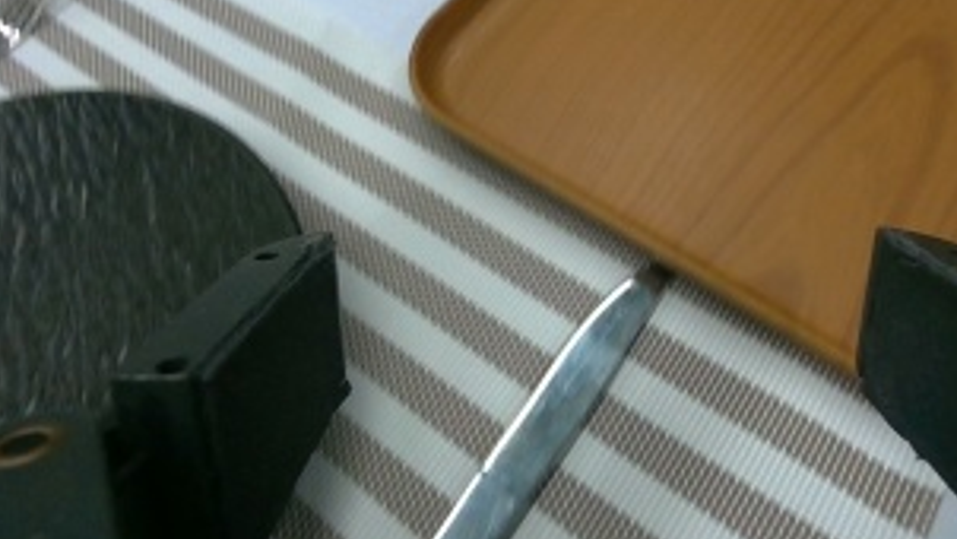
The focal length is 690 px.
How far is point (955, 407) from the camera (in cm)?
8.1
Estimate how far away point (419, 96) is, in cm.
22.7
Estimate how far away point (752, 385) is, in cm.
18.2
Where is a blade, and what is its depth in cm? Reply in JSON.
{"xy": [543, 435], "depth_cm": 18.1}
